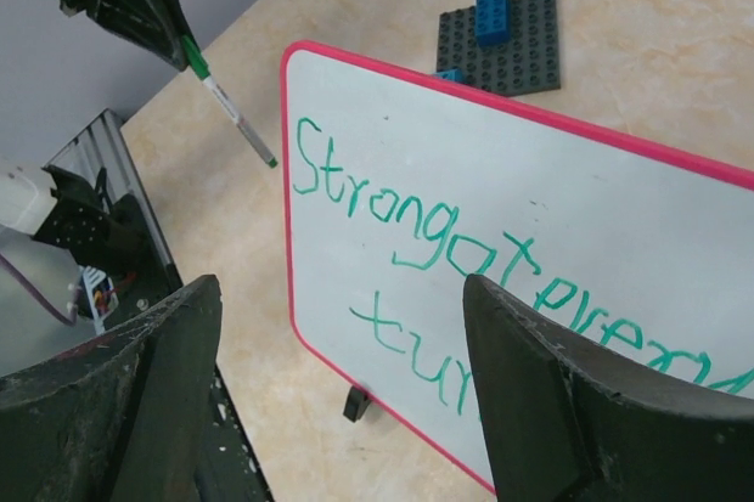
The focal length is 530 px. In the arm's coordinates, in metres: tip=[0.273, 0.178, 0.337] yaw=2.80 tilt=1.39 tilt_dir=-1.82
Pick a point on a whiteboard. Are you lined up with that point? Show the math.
Whiteboard: at (699, 261)
Going straight down, the gripper lands at: (519, 422)
Gap right in the image ≈ 0.111 m
Gap up in the image ≈ 0.035 m
Image right, in the arm's axes = (cos(yaw), sin(yaw)) = (cos(2.80), sin(2.80)) = (-0.942, 0.335)
Image up, in the arm's axes = (-sin(yaw), cos(yaw)) = (-0.335, -0.942)
Move = gap right · image right + gap up · image up = 0.111 · (-0.942, 0.335) + 0.035 · (-0.335, -0.942) = (-0.116, 0.004) m
Target = tip + move = (0.273, 0.178) + (-0.116, 0.004) = (0.157, 0.182) m
Distance to move = √((-0.116)² + 0.004²) = 0.116 m
Lined up (within 0.02 m)? 0.116 ≥ 0.02, so no
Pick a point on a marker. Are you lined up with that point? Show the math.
Marker: at (197, 63)
Going straight down, the gripper lands at: (519, 422)
Gap right in the image ≈ -0.204 m
Gap up in the image ≈ 0.279 m
Image right, in the arm's axes = (cos(yaw), sin(yaw)) = (cos(2.80), sin(2.80)) = (-0.942, 0.335)
Image up, in the arm's axes = (-sin(yaw), cos(yaw)) = (-0.335, -0.942)
Move = gap right · image right + gap up · image up = -0.204 · (-0.942, 0.335) + 0.279 · (-0.335, -0.942) = (0.099, -0.331) m
Target = tip + move = (0.273, 0.178) + (0.099, -0.331) = (0.372, -0.153) m
Distance to move = √(0.099² + (-0.331)²) = 0.345 m
Lined up (within 0.02 m)? 0.345 ≥ 0.02, so no
